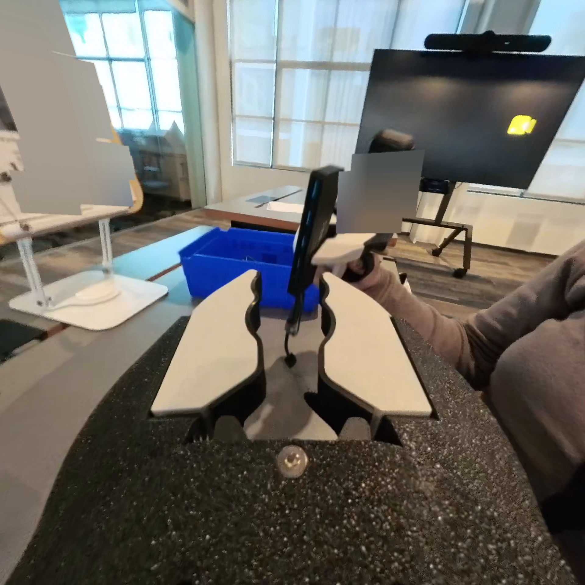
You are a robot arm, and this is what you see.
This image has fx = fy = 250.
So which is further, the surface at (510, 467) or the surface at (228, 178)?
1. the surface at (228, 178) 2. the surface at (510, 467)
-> 1
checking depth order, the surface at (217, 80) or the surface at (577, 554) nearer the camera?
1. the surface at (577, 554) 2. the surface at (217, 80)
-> 1
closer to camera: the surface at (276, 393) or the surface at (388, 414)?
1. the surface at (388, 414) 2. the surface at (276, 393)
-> 1
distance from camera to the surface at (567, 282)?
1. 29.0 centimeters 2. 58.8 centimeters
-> 1
